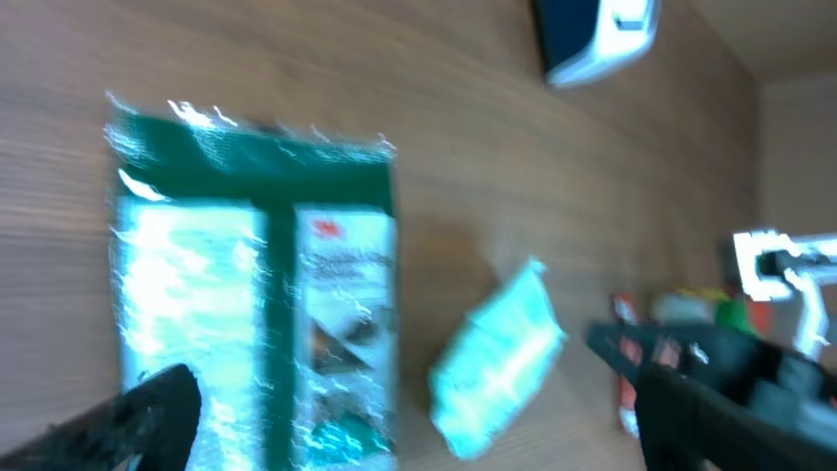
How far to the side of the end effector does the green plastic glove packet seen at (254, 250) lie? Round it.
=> Left 8 centimetres
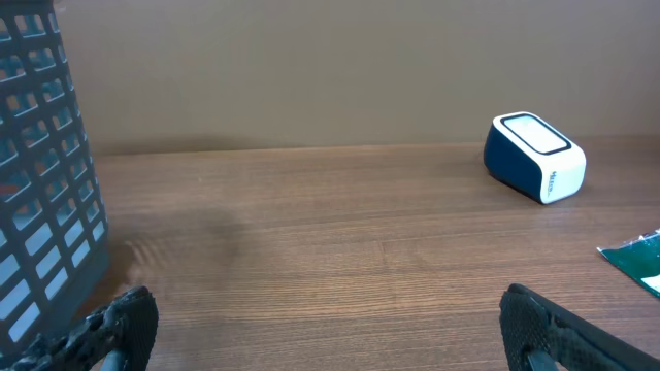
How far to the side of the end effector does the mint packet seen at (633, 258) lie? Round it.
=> Right 32 centimetres
